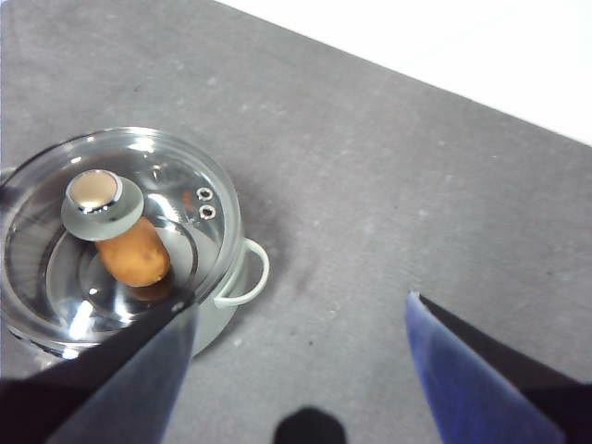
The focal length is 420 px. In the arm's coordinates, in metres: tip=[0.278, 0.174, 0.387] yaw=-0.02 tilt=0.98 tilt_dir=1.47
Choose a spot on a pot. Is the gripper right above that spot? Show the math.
Pot: pixel (227, 277)
Spot straight below the gripper: below the picture
Offset right in the picture: about -0.040 m
Offset up in the picture: about 0.124 m
Picture right, in the arm's axes = (cos(yaw), sin(yaw)) = (cos(-0.02), sin(-0.02)) = (1.000, -0.020)
Picture up, in the arm's axes = (-sin(yaw), cos(yaw)) = (0.020, 1.000)
Move = offset right * picture right + offset up * picture up = -0.040 * (1.000, -0.020) + 0.124 * (0.020, 1.000) = (-0.038, 0.125) m
Goal = tip + move = (0.278, 0.174) + (-0.038, 0.125) = (0.240, 0.299) m
Distance to move = sqrt((-0.038)^2 + 0.125^2) = 0.131 m
Lined up (within 0.02 m)? 0.131 >= 0.02, so no
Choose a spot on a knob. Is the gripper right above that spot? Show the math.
Knob: pixel (103, 204)
Spot straight below the gripper: below the picture
Offset right in the picture: about -0.145 m
Offset up in the picture: about 0.153 m
Picture right, in the arm's axes = (cos(yaw), sin(yaw)) = (cos(-0.02), sin(-0.02)) = (1.000, -0.020)
Picture up, in the arm's axes = (-sin(yaw), cos(yaw)) = (0.020, 1.000)
Move = offset right * picture right + offset up * picture up = -0.145 * (1.000, -0.020) + 0.153 * (0.020, 1.000) = (-0.142, 0.156) m
Goal = tip + move = (0.278, 0.174) + (-0.142, 0.156) = (0.136, 0.330) m
Distance to move = sqrt((-0.142)^2 + 0.156^2) = 0.211 m
Lined up (within 0.02 m)? 0.211 >= 0.02, so no
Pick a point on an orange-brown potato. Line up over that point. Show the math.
Orange-brown potato: pixel (136, 252)
Spot straight below the gripper: below the picture
Offset right in the picture: about -0.135 m
Offset up in the picture: about 0.158 m
Picture right, in the arm's axes = (cos(yaw), sin(yaw)) = (cos(-0.02), sin(-0.02)) = (1.000, -0.020)
Picture up, in the arm's axes = (-sin(yaw), cos(yaw)) = (0.020, 1.000)
Move = offset right * picture right + offset up * picture up = -0.135 * (1.000, -0.020) + 0.158 * (0.020, 1.000) = (-0.132, 0.161) m
Goal = tip + move = (0.278, 0.174) + (-0.132, 0.161) = (0.146, 0.335) m
Distance to move = sqrt((-0.132)^2 + 0.161^2) = 0.208 m
Lined up to begin with (within 0.02 m)? 0.208 >= 0.02, so no
